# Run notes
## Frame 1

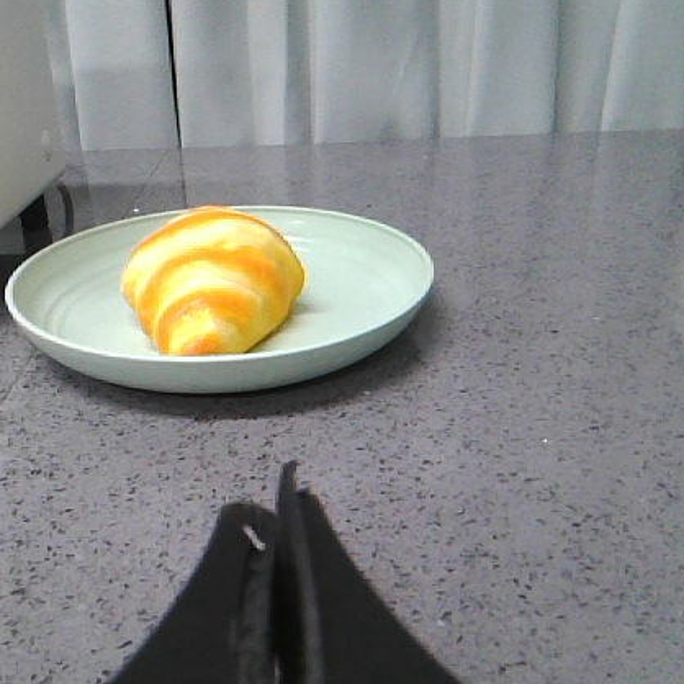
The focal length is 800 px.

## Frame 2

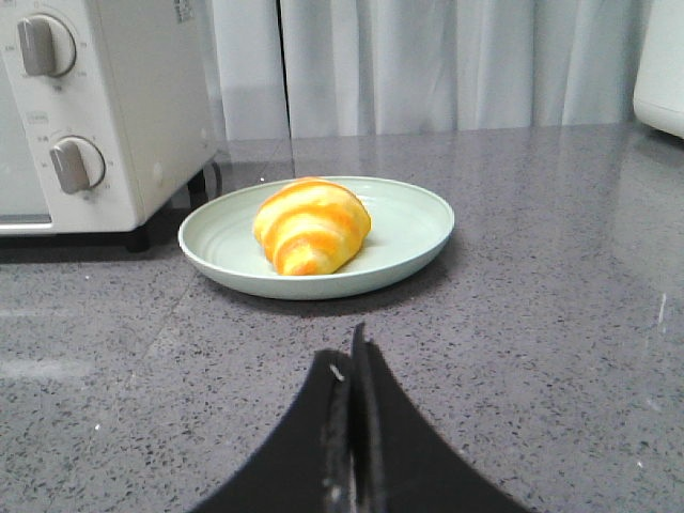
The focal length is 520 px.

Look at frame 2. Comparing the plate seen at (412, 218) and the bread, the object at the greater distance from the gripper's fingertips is the plate.
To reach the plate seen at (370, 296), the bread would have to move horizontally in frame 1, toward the right.
